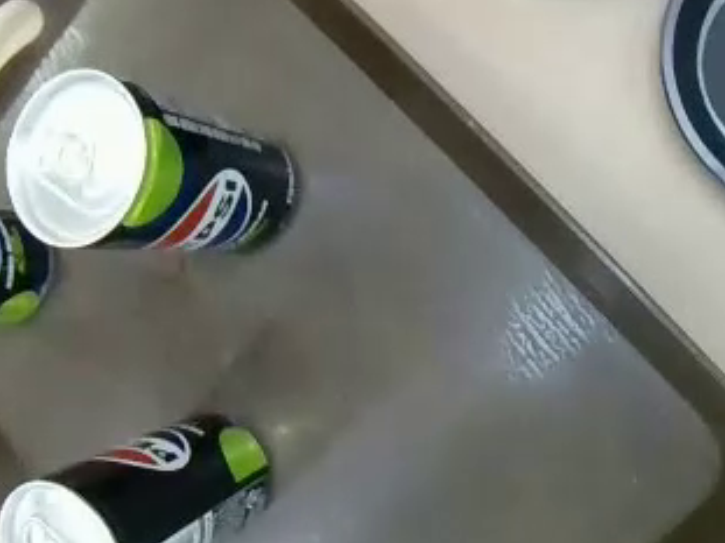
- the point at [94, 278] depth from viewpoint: 15 in
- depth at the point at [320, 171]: 13 in
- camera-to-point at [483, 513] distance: 13 in
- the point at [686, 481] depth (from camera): 12 in
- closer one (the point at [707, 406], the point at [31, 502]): the point at [31, 502]
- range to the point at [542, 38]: 12 in
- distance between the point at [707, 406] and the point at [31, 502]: 9 in
